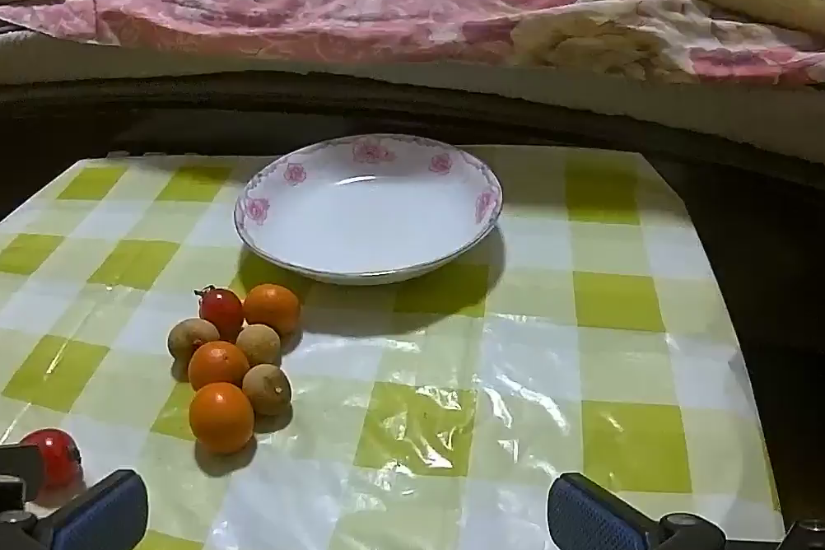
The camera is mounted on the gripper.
The horizontal direction the orange fruit seen at [221, 416] must move in the image to reach the white flowered plate seen at [358, 207] is right.
In image terms, the vertical direction the white flowered plate seen at [358, 207] must move to reach the cherry tomato seen at [61, 456] is down.
To reach the cherry tomato seen at [61, 456], the white flowered plate seen at [358, 207] would have to move horizontally in the image, toward the left.
Pushing the white flowered plate seen at [358, 207] to the orange fruit seen at [221, 416] moves it, in depth from the camera, closer
In this shot, the vertical image direction of the white flowered plate seen at [358, 207] with respect to the orange fruit seen at [221, 416] is up.
the cherry tomato seen at [61, 456] is the destination; in depth from the camera, the white flowered plate seen at [358, 207] goes closer
